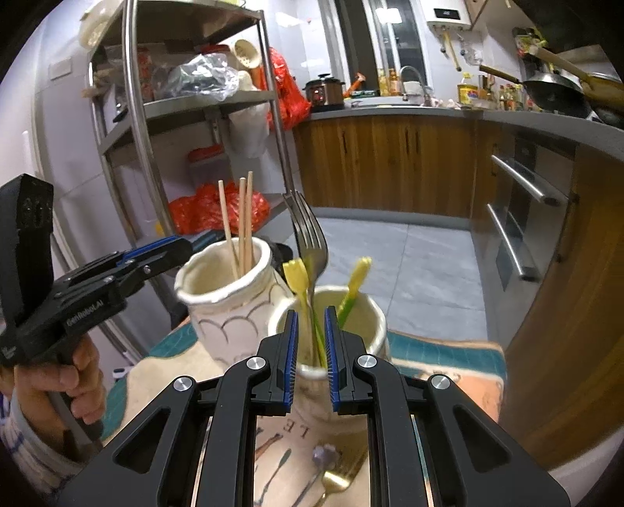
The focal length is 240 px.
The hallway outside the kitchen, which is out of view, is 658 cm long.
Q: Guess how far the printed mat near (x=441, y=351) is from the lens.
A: 23.7 centimeters
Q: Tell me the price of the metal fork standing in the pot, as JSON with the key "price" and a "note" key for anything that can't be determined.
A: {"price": null, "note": "The price can't be told from the photo."}
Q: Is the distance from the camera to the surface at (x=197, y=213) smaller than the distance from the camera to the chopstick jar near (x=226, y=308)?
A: No
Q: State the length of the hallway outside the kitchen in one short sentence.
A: The hallway is 658 cm long.
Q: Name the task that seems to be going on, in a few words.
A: Sorting utensils into pots
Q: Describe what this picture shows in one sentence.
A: A wrist or gripper camera looks out over a kitchen, with black gripper jaws in front of two whitish pots holding utensils on a printed mat, and a hand holding another gripper device at the left.
